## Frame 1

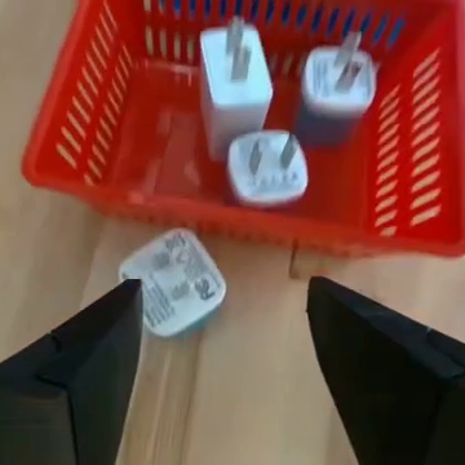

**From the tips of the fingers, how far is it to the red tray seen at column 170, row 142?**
11.9 centimetres

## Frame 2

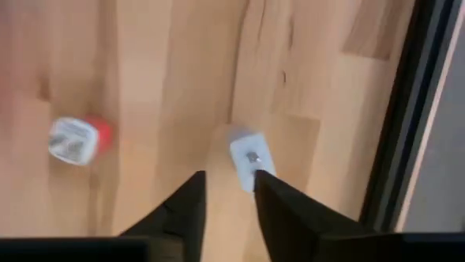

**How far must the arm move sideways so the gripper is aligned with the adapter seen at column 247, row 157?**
1.3 centimetres to the right

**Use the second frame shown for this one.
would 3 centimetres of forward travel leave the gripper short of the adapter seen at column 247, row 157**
yes

